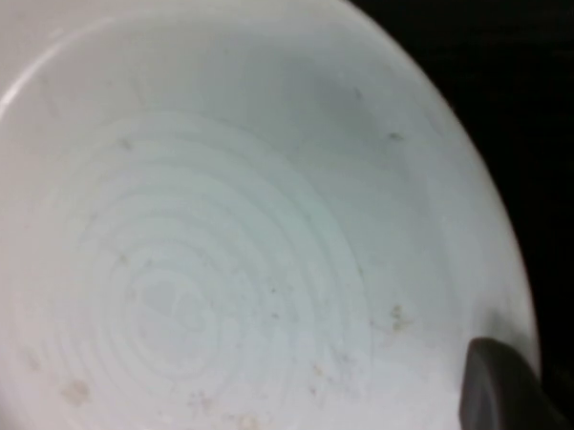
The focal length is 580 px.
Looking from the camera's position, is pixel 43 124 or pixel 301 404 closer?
pixel 301 404

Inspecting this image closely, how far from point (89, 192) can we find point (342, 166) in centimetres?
7.8

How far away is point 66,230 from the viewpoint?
17.6 centimetres

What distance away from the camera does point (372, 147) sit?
13.9 centimetres

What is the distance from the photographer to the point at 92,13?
16.5 cm

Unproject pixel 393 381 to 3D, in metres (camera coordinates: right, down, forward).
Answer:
(0.025, 0.040, 0.137)

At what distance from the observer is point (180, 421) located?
0.535 ft

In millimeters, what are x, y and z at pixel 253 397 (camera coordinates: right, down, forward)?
(-9, 48, 153)

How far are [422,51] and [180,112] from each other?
0.065 meters

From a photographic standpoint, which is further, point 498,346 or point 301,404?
point 301,404

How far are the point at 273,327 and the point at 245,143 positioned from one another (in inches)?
1.90

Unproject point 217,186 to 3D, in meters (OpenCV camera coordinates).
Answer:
(-0.019, -0.008, 0.154)

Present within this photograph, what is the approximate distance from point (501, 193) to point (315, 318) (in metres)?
0.053

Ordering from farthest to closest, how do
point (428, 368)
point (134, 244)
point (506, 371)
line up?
point (134, 244) > point (428, 368) > point (506, 371)

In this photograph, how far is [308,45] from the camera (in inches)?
5.58

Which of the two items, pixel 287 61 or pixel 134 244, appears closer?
pixel 287 61

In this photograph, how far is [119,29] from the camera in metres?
0.162

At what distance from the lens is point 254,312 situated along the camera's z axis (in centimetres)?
15.1

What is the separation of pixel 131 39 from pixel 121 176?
38 millimetres

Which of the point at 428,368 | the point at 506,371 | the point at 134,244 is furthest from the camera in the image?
the point at 134,244

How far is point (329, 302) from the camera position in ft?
0.469

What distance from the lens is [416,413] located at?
13.5cm
